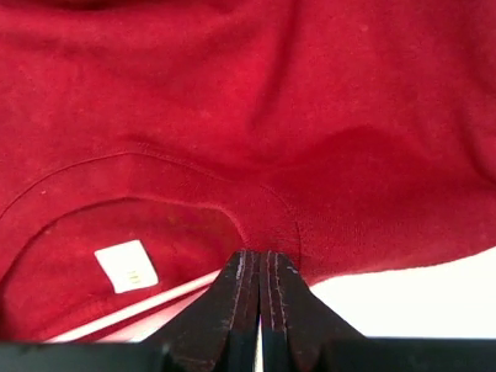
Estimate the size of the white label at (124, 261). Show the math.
Physical size ≈ 2.4 cm
Opposite edges: (116, 245), (137, 288)
Size in the image = √((137 − 116)² + (288 − 245)²) = 48 px
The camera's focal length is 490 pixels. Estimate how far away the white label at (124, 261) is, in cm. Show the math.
Distance from the camera = focal length × physical size / size in the image = 490 × 2.4 / 48 = 24.5 cm
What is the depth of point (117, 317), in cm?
23.6
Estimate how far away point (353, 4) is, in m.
0.187
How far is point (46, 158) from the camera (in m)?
0.221
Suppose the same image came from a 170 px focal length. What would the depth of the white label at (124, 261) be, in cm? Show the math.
Distance from the camera = focal length × physical size / size in the image = 170 × 2.4 / 48 = 8.5 cm
